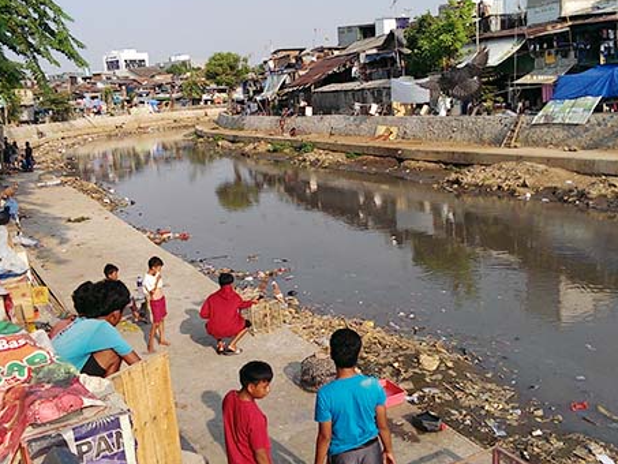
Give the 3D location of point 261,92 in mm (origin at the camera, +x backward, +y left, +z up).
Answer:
(-56403, 4176, 12187)

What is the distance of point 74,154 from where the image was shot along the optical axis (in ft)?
135

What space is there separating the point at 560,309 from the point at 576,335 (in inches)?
46.1

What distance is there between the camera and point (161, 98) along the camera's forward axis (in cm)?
7545

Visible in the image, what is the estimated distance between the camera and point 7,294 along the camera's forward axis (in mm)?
5978

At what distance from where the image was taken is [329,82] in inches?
1621

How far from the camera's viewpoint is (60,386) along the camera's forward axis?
3415 millimetres

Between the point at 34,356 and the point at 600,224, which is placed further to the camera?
the point at 600,224

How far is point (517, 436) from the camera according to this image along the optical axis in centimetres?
620

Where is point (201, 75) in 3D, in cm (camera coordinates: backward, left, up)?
(-7391, 1234, 1787)

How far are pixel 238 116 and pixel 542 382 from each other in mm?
41559

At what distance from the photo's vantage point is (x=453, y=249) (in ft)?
47.3

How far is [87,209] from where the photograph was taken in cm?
1755

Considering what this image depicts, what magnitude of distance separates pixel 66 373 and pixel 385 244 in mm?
11972

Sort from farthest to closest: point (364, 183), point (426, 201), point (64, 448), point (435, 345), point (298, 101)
point (298, 101), point (364, 183), point (426, 201), point (435, 345), point (64, 448)

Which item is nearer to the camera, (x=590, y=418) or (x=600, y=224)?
(x=590, y=418)

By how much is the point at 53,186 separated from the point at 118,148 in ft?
77.7

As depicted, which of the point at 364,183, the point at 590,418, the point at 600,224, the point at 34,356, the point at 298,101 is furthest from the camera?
the point at 298,101

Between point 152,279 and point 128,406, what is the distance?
12.8 ft

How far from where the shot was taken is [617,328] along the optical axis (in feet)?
30.3

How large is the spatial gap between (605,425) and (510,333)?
2679 millimetres

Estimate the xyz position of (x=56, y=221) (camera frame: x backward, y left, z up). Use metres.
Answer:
(-15.86, 6.22, 0.25)

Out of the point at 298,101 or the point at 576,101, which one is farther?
the point at 298,101
